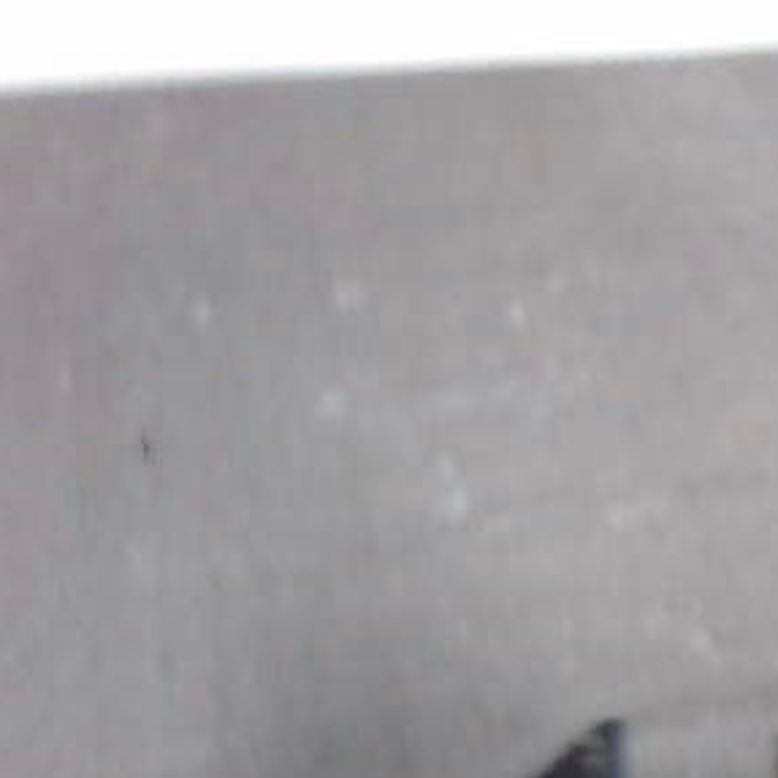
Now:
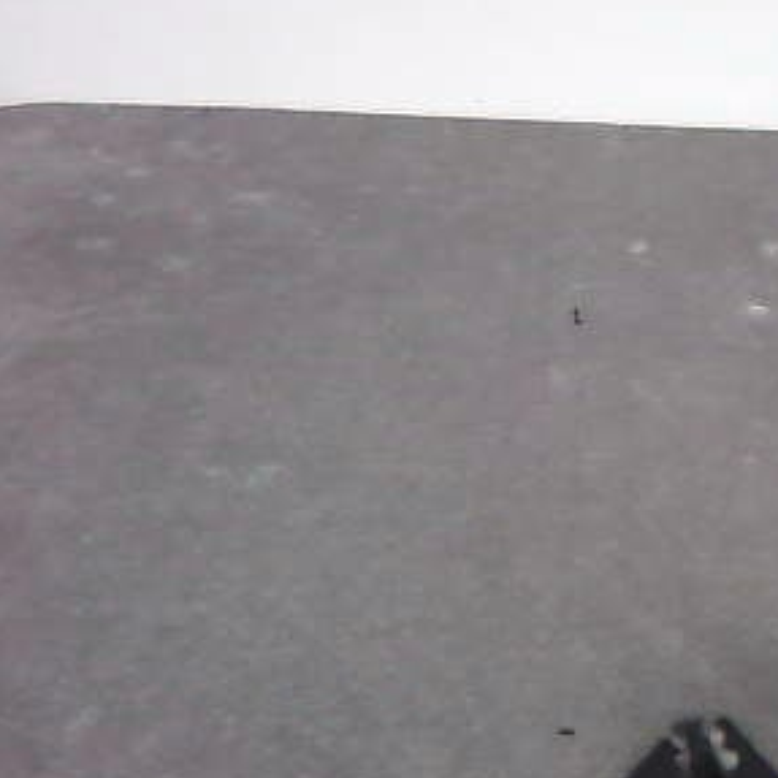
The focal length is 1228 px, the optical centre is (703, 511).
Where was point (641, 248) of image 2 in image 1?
[204, 314]
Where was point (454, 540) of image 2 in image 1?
out of view
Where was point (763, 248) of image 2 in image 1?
[333, 295]
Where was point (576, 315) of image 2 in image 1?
[144, 443]
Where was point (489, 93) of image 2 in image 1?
[2, 62]
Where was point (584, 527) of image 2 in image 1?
[182, 768]
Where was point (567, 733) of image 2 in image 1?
out of view
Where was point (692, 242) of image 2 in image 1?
[259, 297]
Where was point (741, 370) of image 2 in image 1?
[320, 502]
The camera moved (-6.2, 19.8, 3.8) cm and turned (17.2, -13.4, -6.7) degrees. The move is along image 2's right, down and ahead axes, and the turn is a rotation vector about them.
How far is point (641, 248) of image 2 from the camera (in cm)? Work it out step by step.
In image 1: (204, 314)
Lens distortion: small
Corrected for the turn = (204, 314) rotated by (-17.2, 13.4, 6.7) degrees = (522, 650)
Shift in y = 650 − 248 = 402 px
Pixels from centre = 650 − 511 = 139 px
Depth = (focal length × move down − pixels from centre × move ahead) / shift = (1228 × 19.8 − 139 × 3.8) / 402 = (24314.4 − 528.2) / 402 = 23786.2 / 402 = 59.2 cm
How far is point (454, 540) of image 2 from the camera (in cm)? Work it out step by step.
In image 1: out of view, so can't triangulate
Depth ≈ 37.1 cm
